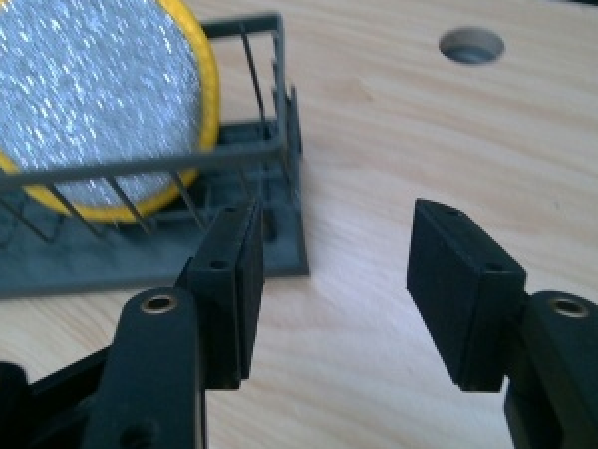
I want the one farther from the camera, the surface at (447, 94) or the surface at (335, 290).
surface at (447, 94)
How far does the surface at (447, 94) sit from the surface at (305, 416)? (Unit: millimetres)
239
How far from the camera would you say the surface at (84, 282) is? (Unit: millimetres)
243
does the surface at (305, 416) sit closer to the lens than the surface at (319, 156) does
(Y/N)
Y
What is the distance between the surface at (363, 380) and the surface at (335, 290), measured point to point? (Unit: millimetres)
49
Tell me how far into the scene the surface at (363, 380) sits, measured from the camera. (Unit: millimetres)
210
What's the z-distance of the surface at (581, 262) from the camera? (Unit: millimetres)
231
